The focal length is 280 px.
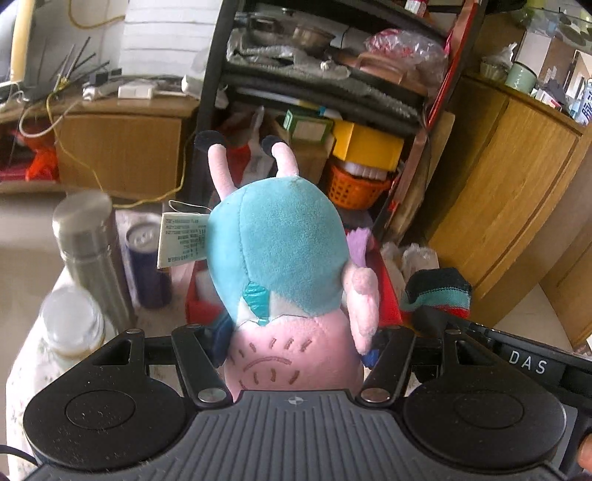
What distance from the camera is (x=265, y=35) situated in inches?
18.19

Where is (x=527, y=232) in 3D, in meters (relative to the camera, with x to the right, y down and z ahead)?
(0.572, -0.043, 0.502)

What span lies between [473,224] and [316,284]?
796 millimetres

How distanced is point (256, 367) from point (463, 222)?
2.784 feet

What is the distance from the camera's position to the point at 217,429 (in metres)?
0.05

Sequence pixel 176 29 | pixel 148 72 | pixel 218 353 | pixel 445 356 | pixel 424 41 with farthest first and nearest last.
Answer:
pixel 148 72
pixel 176 29
pixel 424 41
pixel 218 353
pixel 445 356

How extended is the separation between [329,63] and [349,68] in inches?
2.83

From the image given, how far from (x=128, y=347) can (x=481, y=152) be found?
3.045 feet

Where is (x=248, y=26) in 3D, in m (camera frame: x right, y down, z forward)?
(-0.100, -0.471, 0.438)

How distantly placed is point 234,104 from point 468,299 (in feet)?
3.08

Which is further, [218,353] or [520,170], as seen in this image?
[520,170]

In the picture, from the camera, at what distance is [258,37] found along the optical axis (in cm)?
46.5

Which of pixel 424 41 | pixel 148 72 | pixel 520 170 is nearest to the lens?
pixel 424 41

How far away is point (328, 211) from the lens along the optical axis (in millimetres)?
119

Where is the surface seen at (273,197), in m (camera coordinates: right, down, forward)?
(-0.009, -0.021, 0.111)

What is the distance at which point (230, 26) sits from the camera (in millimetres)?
416

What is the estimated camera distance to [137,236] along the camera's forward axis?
0.27 metres

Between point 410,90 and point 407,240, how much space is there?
587mm

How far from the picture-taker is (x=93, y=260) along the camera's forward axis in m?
0.19

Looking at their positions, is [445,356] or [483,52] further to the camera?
[483,52]

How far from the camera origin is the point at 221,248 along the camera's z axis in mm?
109

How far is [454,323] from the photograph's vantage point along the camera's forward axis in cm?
12.2
